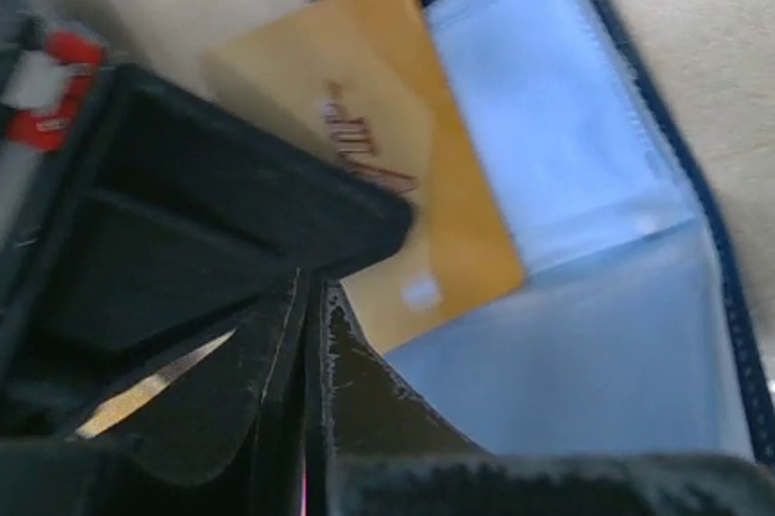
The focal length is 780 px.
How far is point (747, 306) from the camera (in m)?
0.17
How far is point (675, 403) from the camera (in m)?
0.15
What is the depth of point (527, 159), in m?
0.19
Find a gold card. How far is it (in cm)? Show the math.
Position in the image: (331, 76)
Edges: (300, 11), (442, 322)
Span in pixels = √((442 − 300)² + (322 − 11)²) = 342 px
Real span ≈ 8.6 cm
Depth = focal length × real span ÷ span in pixels = 780 × 8.6 ÷ 342 = 19.6 cm
